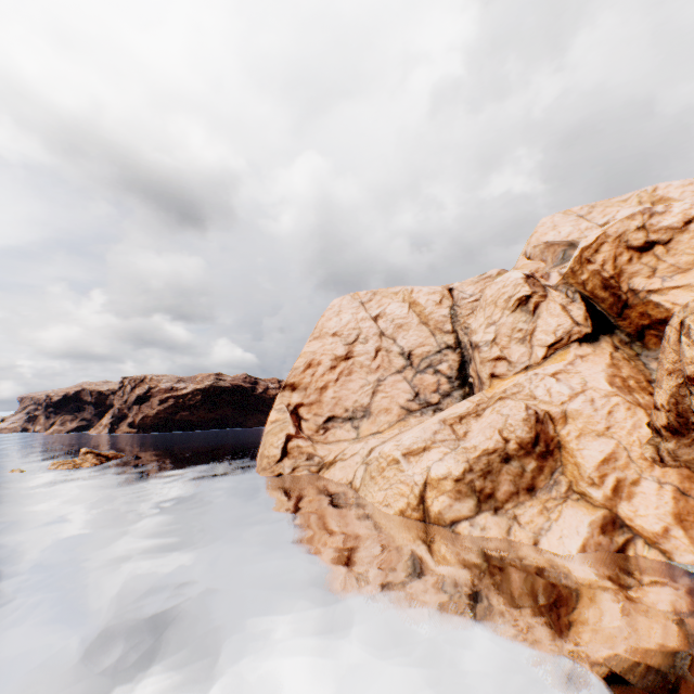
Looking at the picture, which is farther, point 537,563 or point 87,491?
point 87,491

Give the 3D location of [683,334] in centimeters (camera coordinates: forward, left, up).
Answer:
(2055, -1994, 74)

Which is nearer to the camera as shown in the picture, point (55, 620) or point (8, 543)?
point (55, 620)

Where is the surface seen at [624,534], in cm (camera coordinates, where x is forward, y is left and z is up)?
(1994, -1592, -1075)

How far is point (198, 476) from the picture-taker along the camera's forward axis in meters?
40.8

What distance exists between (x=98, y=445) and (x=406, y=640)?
78.5 m

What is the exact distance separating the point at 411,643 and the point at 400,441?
59.0 feet

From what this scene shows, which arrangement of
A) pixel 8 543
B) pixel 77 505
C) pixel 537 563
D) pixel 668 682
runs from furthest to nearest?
pixel 77 505
pixel 8 543
pixel 537 563
pixel 668 682

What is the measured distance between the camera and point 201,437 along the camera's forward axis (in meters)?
78.3

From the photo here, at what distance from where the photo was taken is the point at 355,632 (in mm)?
13672

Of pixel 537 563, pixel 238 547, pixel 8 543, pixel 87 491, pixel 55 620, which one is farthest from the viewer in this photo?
pixel 87 491

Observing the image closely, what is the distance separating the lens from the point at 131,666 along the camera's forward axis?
12.3 meters

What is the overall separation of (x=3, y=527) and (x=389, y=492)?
29370 mm

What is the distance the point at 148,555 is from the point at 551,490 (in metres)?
25.9

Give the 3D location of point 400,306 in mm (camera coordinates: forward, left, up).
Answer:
(58219, -9006, 6823)

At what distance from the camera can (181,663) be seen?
40.6ft

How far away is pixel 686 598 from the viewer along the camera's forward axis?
15.3 m

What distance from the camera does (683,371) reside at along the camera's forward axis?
2105 cm

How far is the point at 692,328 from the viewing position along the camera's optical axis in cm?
2012

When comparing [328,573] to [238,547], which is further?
[238,547]

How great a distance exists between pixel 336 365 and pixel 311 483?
2206 centimetres

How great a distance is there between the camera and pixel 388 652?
12.6 meters

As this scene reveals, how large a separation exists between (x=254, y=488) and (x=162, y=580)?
17.2m
